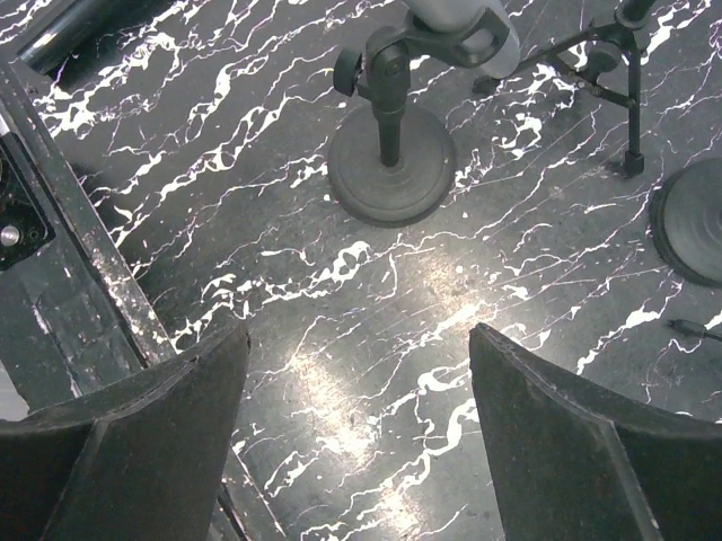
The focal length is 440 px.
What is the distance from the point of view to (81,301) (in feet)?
1.405

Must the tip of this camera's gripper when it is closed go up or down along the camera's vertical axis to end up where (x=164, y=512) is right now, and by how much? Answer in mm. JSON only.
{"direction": "down", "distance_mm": 27}

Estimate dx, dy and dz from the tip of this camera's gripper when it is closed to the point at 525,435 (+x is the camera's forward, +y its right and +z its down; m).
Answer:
(-0.052, 0.037, 0.016)

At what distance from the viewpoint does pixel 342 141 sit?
40.1 centimetres

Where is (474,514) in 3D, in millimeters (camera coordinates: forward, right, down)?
(367, 94, 201)

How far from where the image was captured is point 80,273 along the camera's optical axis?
432 mm

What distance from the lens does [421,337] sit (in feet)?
1.270

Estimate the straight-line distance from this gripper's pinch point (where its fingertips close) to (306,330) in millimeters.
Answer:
256

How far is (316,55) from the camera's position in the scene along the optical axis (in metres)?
0.425

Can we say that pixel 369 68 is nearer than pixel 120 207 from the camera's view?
Yes

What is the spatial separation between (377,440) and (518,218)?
0.230 m

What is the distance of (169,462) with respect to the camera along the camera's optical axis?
0.089m

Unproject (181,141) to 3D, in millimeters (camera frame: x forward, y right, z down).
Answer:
(430, -177, -131)

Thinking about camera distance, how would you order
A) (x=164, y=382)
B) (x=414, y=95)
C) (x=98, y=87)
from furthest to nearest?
(x=98, y=87) > (x=414, y=95) > (x=164, y=382)

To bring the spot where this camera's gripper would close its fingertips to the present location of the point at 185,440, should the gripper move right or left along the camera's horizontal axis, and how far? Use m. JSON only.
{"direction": "left", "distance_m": 0.037}

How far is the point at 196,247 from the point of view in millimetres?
417

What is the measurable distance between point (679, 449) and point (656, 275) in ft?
1.268

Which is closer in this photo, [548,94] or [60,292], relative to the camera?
[548,94]

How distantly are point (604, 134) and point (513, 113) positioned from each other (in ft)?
0.265

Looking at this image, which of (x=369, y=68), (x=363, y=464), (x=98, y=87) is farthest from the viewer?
(x=98, y=87)

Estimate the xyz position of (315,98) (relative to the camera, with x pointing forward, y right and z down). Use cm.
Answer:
(42.0, -4.4, -16.8)

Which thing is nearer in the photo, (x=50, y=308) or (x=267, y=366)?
(x=267, y=366)

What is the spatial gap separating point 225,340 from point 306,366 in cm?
27.7

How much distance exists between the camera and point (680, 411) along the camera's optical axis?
0.359 meters

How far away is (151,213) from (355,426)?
0.279m

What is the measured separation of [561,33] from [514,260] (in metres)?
0.217

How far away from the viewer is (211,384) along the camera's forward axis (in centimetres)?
11.3
